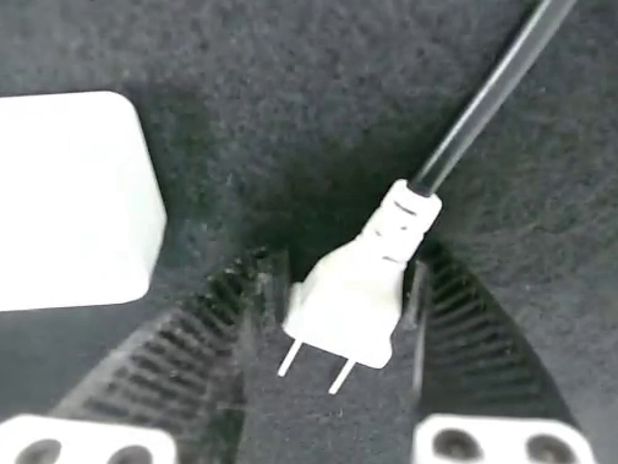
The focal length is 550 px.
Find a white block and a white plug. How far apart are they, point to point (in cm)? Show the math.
White block: pixel (50, 217), depth ≈ 8.2 cm
White plug: pixel (344, 309), depth ≈ 10.9 cm
Difference across the image ≈ 4.9 cm
Depth difference = 10.9 - 8.2 = 2.7 cm
Straight-line distance = sqrt(difference across the image^2 + depth difference^2) = sqrt(4.9^2 + 2.7^2) = 5.6 cm
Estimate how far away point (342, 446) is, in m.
0.157
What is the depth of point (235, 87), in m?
0.082
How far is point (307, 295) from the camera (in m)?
0.110
